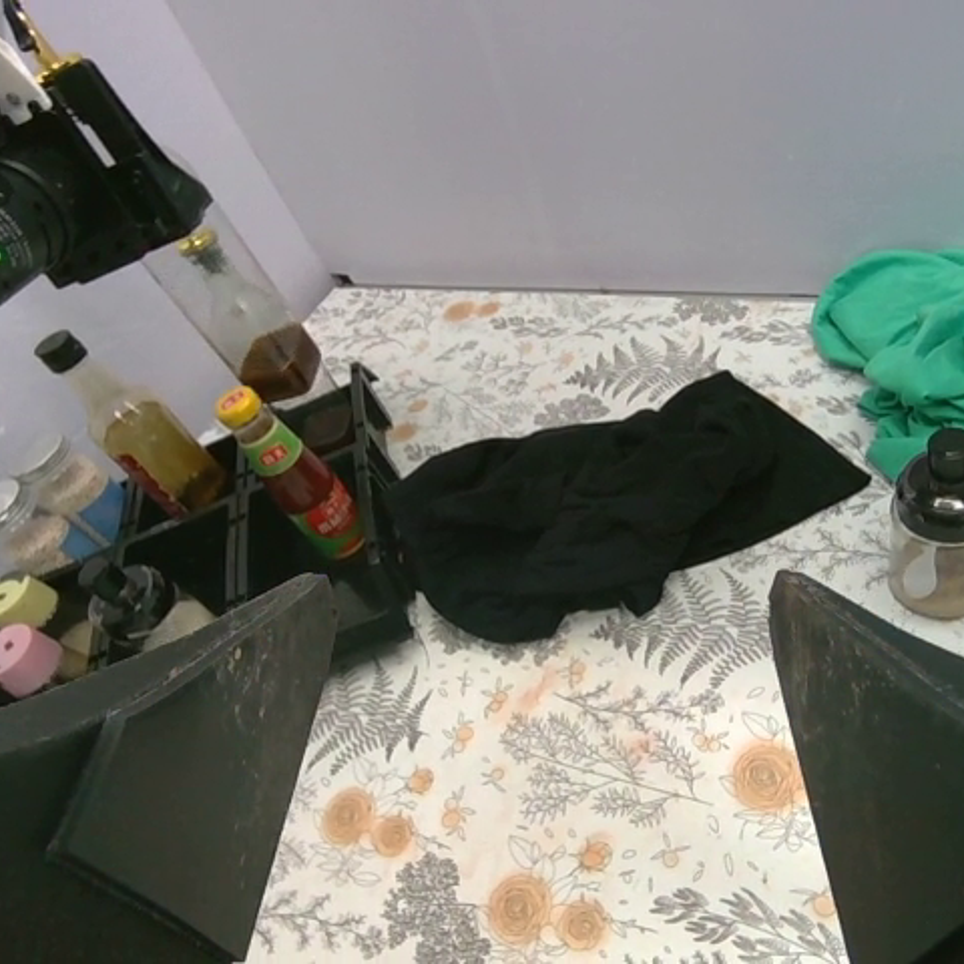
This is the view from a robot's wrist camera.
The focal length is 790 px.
Should the gripper head right in the camera's view if it wants to get sideways closer to the black-lidded jar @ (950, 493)? yes
To centre the black-lidded jar in a zoomed-in view, which direction should the image itself be dragged, left or right? left
